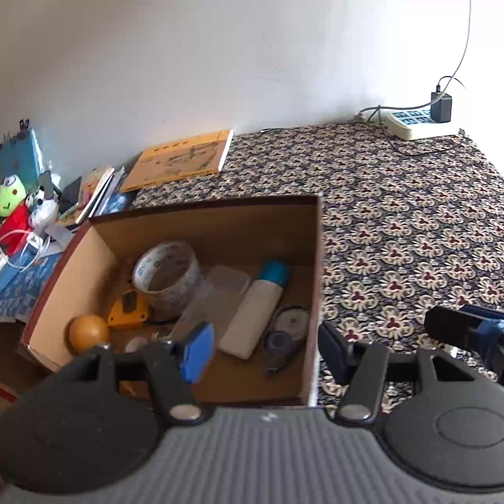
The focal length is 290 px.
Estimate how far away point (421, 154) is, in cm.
48.2
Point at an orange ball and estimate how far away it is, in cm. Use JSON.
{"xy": [87, 333], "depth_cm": 29.0}
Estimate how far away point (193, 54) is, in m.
0.505
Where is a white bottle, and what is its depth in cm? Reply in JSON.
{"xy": [253, 310], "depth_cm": 30.9}
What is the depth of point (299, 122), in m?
0.633
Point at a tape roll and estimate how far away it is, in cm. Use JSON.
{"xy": [166, 271], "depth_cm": 37.5}
